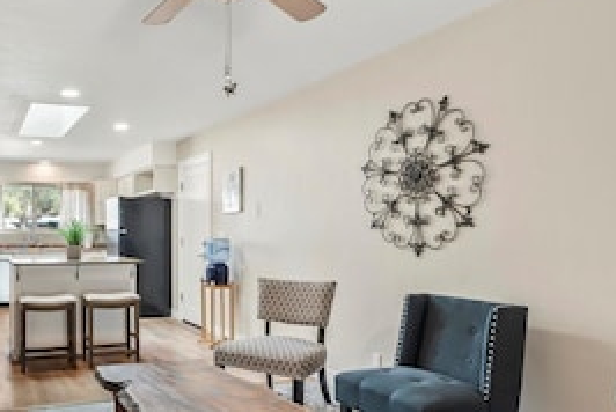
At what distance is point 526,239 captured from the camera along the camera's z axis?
3.16 m

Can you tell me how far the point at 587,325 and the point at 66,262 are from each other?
3.93m

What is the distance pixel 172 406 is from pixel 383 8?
224cm

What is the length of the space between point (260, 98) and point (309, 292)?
1862 millimetres

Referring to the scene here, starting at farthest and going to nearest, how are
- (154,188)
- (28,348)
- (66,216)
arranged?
(66,216), (154,188), (28,348)

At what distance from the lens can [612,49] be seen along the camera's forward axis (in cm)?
281

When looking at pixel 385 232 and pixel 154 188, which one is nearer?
pixel 385 232

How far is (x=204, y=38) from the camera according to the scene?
334cm

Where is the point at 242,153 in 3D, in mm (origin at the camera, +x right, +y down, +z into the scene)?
(-734, -525, 5772)

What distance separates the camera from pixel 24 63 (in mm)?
3534

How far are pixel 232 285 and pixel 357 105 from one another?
2.48m

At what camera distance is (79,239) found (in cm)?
502

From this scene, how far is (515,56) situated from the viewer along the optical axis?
10.5 ft

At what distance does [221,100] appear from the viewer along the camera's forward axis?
16.5 ft

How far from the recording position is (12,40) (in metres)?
3.09

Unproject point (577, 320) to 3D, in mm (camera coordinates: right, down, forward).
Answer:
(1141, 516, 2941)

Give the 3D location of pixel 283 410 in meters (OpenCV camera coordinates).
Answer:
(-0.13, 0.80, 2.26)

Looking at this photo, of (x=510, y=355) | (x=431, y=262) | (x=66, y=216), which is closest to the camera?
(x=510, y=355)

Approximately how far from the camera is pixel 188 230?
7.02m

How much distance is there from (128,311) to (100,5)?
9.85 ft

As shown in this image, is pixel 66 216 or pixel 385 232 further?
pixel 66 216

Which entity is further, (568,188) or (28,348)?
(28,348)

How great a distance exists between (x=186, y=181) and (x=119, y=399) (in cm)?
482
